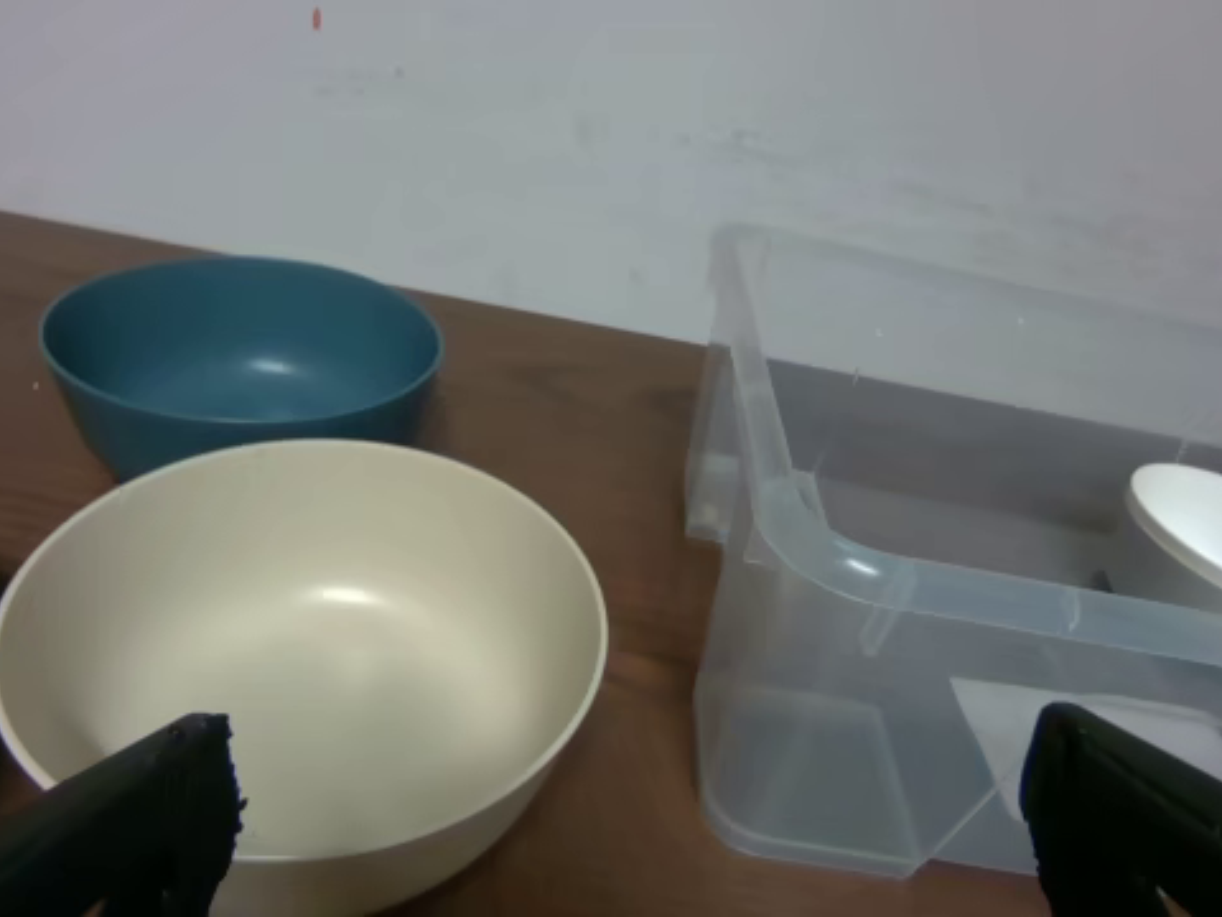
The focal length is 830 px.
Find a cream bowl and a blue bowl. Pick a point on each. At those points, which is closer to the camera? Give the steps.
Cream bowl: pixel (316, 587), depth ≈ 31.7 cm
Blue bowl: pixel (215, 352), depth ≈ 43.2 cm
Compare the depths: 31.7 < 43.2
Answer: cream bowl
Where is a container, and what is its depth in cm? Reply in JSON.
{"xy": [940, 406], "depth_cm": 45.3}
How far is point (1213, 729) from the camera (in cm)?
21.9
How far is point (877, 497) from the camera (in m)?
0.476
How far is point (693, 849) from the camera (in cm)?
27.0
